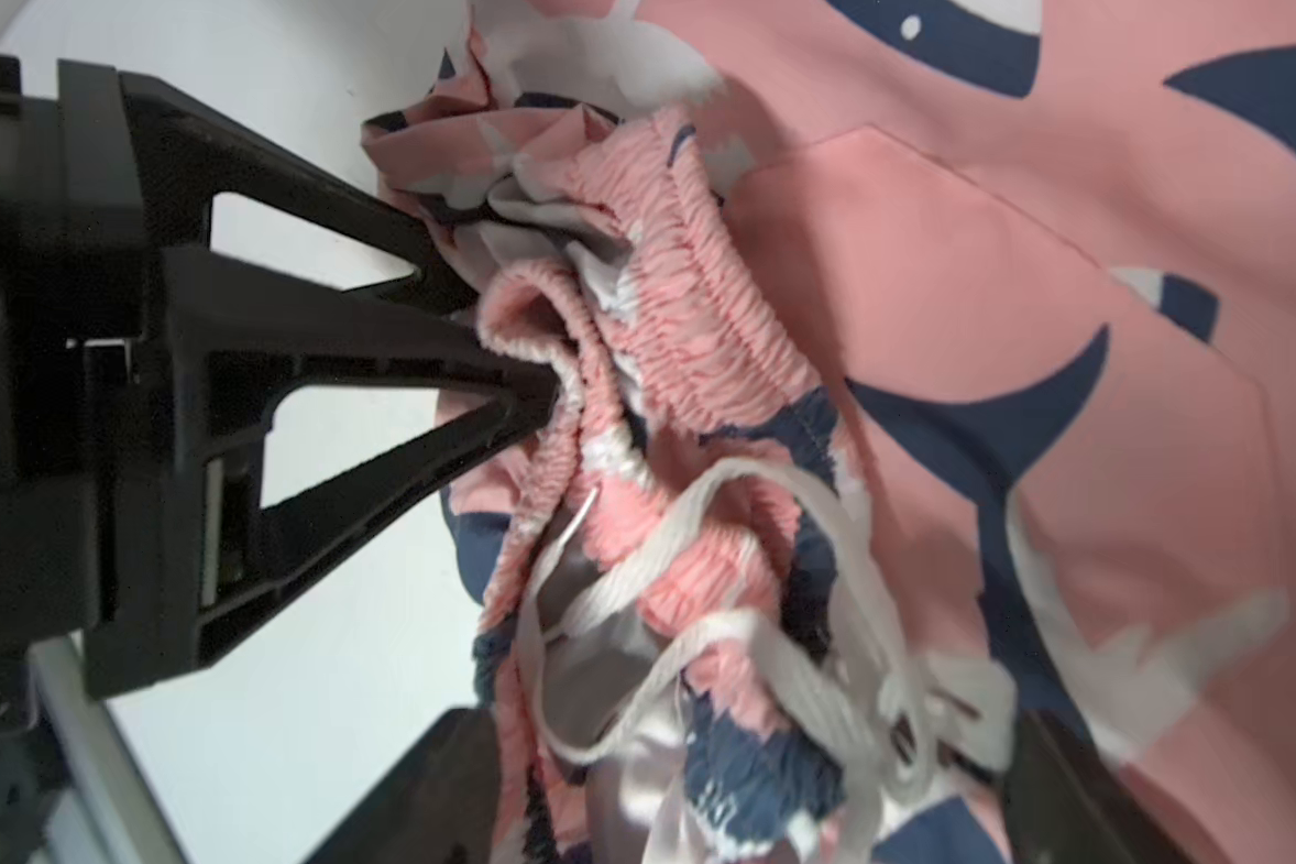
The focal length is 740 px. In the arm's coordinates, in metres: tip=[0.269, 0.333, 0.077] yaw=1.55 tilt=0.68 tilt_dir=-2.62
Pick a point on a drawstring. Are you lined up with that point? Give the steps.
Drawstring: pixel (883, 703)
Spot straight below the gripper: (840, 644)
Gap right in the picture ≈ 0.008 m
Gap up in the picture ≈ -0.009 m
Picture right, in the arm's axes = (cos(yaw), sin(yaw)) = (cos(1.55), sin(1.55)) = (0.021, 1.000)
Picture up, in the arm's axes = (-sin(yaw), cos(yaw)) = (-1.000, 0.021)
Move = gap right × picture right + gap up × picture up = 0.008 × (0.021, 1.000) + (-0.009) × (-1.000, 0.021) = (0.009, 0.008) m
New position = tip + move = (0.269, 0.333) + (0.009, 0.008) = (0.278, 0.341) m
Length of the move = √(0.009² + 0.008²) = 0.012 m
Lined up (within 0.02 m)? 0.012 < 0.02, so yes
